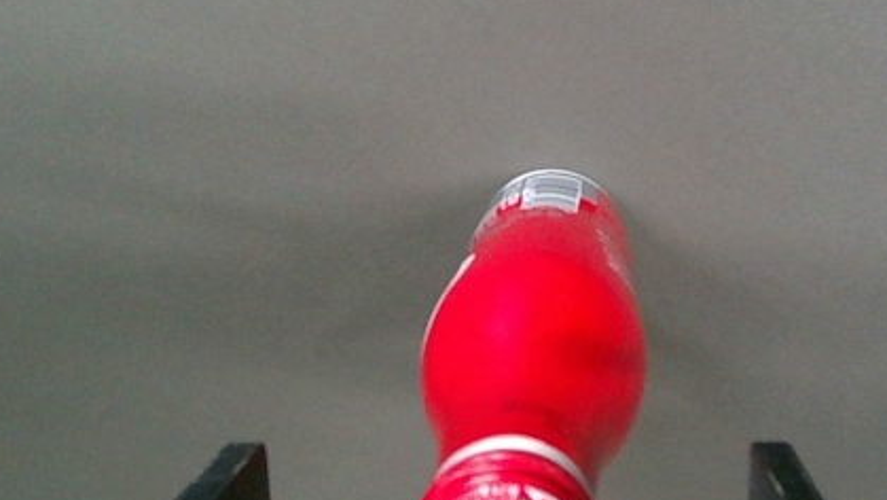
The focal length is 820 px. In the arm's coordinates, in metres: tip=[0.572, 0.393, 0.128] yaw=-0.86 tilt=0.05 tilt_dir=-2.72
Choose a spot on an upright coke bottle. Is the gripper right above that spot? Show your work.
Upright coke bottle: pixel (532, 346)
Going straight down, the gripper lands at: (500, 457)
Gap right in the image ≈ 0.007 m
Gap up in the image ≈ 0.023 m
Image right, in the arm's axes = (cos(yaw), sin(yaw)) = (cos(-0.86), sin(-0.86)) = (0.652, -0.758)
Image up, in the arm's axes = (-sin(yaw), cos(yaw)) = (0.758, 0.652)
Move = gap right · image right + gap up · image up = 0.007 · (0.652, -0.758) + 0.023 · (0.758, 0.652) = (0.022, 0.010) m
New position = tip + move = (0.572, 0.393) + (0.022, 0.010) = (0.594, 0.403) m
Distance to move = √(0.022² + 0.010²) = 0.024 m
Lined up (within 0.02 m)? 0.024 ≥ 0.02, so no
